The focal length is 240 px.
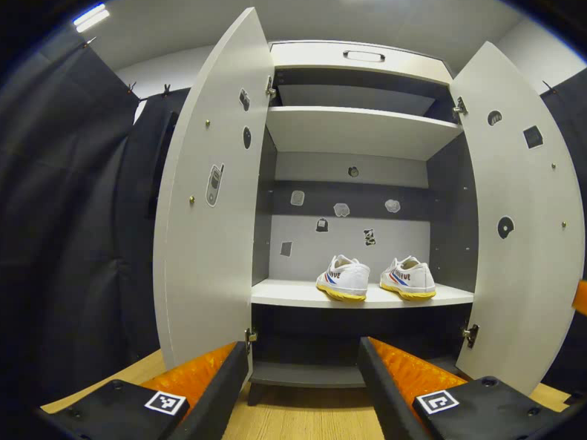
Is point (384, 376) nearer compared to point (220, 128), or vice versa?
point (384, 376)

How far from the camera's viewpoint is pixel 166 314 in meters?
0.167

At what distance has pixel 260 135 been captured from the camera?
441 mm

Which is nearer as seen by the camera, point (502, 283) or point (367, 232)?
point (502, 283)

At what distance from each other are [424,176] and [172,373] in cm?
81.5

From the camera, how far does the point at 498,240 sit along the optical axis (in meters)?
0.297

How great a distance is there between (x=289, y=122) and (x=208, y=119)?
36.8 centimetres

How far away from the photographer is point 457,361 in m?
0.324

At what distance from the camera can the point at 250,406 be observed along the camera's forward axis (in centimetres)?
36.9

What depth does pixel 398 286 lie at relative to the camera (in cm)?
40.0

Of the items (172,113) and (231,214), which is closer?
(231,214)

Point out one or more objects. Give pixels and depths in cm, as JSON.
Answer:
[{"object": "grey shoe cabinet", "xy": [363, 58], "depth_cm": 47.2}]

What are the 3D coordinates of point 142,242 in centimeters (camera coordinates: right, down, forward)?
(-67.1, 9.9, 89.4)

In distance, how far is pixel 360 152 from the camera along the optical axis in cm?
69.7

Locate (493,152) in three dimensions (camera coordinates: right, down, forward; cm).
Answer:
(36.8, -15.3, 30.7)

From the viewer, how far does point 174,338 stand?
16.8cm

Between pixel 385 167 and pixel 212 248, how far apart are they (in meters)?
0.626

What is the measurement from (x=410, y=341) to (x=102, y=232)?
118.0 cm
